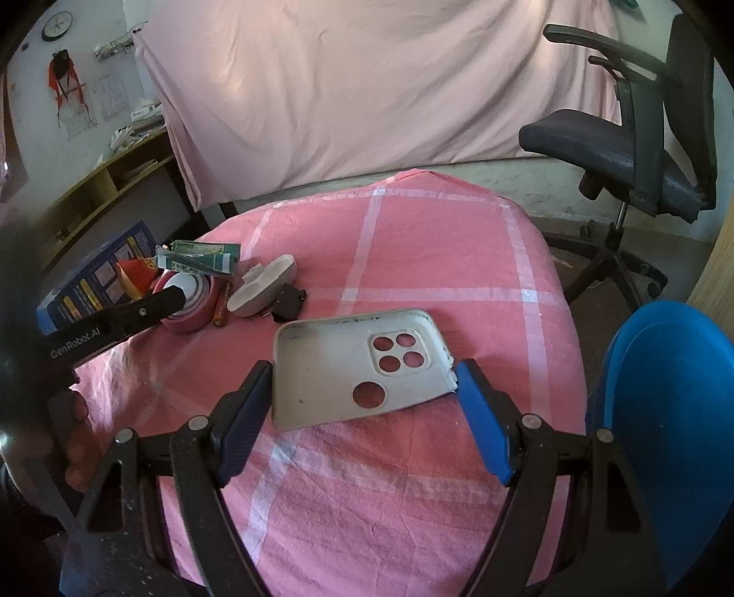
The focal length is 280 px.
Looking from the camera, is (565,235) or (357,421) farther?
(565,235)

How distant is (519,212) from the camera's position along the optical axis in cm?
19.9

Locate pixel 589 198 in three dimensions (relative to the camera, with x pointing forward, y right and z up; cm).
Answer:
(52.2, 58.9, 24.6)

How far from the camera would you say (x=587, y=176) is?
48.3 centimetres

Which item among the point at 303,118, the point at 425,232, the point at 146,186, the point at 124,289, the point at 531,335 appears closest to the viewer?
the point at 531,335

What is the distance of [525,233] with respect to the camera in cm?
17.3

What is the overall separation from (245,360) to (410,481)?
112mm

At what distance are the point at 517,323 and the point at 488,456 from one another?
74 mm

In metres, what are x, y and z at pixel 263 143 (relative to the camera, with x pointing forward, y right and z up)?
(1.016, -0.416, 0.629)

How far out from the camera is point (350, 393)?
11.2cm

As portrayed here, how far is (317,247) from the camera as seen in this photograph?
20.8cm

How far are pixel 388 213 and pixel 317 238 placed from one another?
58 millimetres

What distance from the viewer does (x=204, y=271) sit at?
185mm

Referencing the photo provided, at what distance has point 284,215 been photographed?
244 millimetres

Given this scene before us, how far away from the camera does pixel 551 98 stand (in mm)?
611

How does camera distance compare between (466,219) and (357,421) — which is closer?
(357,421)

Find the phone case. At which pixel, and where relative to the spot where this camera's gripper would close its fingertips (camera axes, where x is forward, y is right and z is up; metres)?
[339, 371], offset (-0.011, -0.011, 0.002)

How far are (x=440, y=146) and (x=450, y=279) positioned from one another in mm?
935
